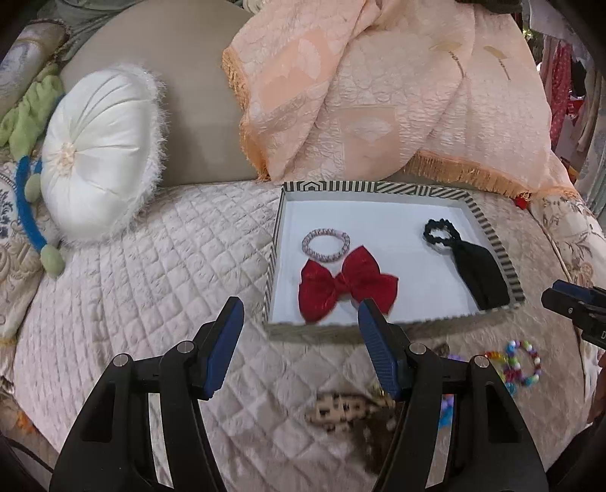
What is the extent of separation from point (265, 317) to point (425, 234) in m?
0.249

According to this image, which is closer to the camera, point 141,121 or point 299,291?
point 299,291

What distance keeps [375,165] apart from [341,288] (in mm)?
242

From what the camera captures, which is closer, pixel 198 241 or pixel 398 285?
pixel 398 285

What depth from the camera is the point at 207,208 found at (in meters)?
0.390

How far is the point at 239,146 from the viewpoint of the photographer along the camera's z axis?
0.423 m

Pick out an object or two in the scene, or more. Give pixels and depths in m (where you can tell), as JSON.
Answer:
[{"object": "striped tray", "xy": [492, 231], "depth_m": 0.271}, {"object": "pink braided hair tie", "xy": [326, 245]}, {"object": "tan patterned hair clip", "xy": [341, 414], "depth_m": 0.146}, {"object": "green-and-blue toy", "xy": [24, 179]}, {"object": "peach fringed throw", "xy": [379, 95], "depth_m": 0.309}, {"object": "round white cushion", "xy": [99, 151]}]

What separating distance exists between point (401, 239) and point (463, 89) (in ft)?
1.020

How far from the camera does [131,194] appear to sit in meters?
0.319

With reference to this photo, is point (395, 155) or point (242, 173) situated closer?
point (395, 155)

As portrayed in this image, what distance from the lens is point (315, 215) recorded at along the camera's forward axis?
350mm

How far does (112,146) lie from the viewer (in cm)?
26.8

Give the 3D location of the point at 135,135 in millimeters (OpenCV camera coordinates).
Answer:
(-276, -190, 287)

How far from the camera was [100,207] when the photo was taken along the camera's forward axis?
0.294 metres

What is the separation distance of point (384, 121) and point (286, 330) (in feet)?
1.131

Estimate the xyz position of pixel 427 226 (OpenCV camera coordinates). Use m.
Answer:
(0.192, -0.033, 0.313)

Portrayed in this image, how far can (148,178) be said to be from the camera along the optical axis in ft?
1.069

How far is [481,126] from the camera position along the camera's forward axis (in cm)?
29.8
